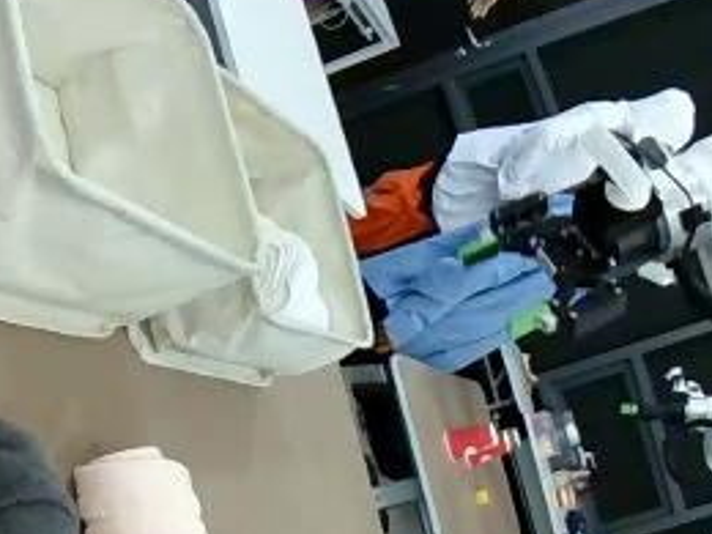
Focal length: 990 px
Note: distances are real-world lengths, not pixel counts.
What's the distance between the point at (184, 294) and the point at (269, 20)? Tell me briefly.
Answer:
I get 108.3 cm.
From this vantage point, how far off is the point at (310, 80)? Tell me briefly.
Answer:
About 176.6 cm.
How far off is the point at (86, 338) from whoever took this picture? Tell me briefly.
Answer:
It's roughly 67.8 cm from the lens.
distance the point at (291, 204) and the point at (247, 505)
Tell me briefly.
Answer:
Roughly 32.6 cm.
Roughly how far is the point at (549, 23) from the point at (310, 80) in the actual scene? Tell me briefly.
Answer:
Just about 261.0 cm.
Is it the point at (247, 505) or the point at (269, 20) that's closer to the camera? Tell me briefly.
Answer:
The point at (247, 505) is the nearer one.
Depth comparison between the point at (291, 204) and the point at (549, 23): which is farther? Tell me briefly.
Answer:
the point at (549, 23)
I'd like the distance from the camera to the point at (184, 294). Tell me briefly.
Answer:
I'd say 64.5 cm.
